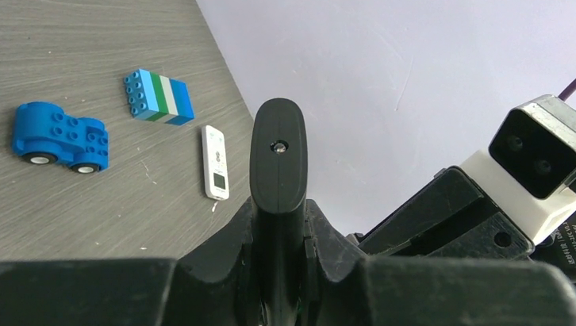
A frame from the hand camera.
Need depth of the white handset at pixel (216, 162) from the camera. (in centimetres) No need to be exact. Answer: 59 cm.
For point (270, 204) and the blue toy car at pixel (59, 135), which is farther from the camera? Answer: The blue toy car at pixel (59, 135).
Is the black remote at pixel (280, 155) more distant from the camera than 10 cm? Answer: No.
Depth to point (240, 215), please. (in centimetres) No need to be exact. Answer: 11 cm.
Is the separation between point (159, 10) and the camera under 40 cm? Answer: No.
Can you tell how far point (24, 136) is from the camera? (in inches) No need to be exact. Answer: 13 in.
